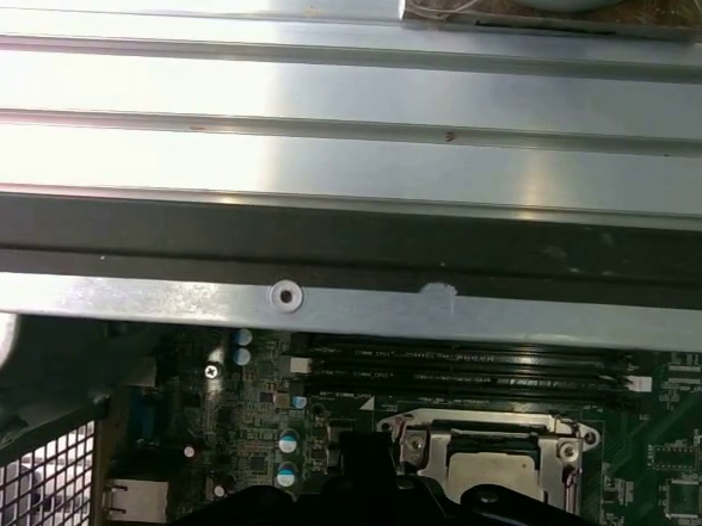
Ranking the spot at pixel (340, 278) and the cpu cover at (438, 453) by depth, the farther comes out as the cpu cover at (438, 453).
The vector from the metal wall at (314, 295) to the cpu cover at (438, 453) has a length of 16.6 cm.
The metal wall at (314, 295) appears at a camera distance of 7.2 cm.
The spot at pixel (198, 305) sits 7.1 cm from the camera.
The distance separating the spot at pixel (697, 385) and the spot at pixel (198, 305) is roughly 24.4 cm.
